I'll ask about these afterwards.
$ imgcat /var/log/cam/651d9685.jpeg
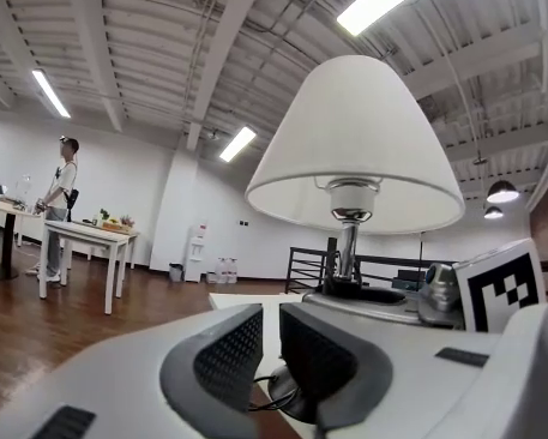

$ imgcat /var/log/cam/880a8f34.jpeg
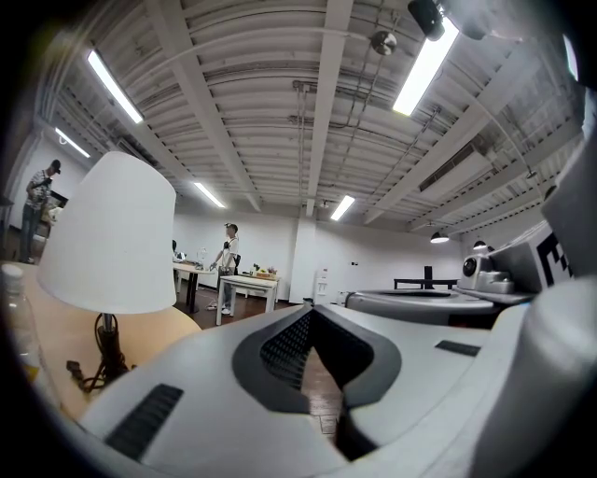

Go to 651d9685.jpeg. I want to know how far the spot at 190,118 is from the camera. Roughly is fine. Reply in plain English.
Looking through the camera, the spot at 190,118 is about 236 cm away.
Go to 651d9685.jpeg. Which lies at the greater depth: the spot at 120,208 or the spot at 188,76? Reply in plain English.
Of the spot at 120,208 and the spot at 188,76, the more distant from the viewpoint is the spot at 120,208.
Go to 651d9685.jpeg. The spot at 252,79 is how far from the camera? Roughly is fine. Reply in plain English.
The spot at 252,79 has a depth from the camera of 187 cm.
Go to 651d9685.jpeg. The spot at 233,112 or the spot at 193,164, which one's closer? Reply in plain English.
Of the spot at 193,164 and the spot at 233,112, nearest the camera position is the spot at 233,112.
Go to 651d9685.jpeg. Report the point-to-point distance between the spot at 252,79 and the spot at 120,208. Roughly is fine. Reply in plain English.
The real-world distance between the spot at 252,79 and the spot at 120,208 is approximately 307 cm.
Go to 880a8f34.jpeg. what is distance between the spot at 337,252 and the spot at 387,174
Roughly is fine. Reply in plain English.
Measured in 3D, the distance from the spot at 337,252 to the spot at 387,174 is 234 cm.
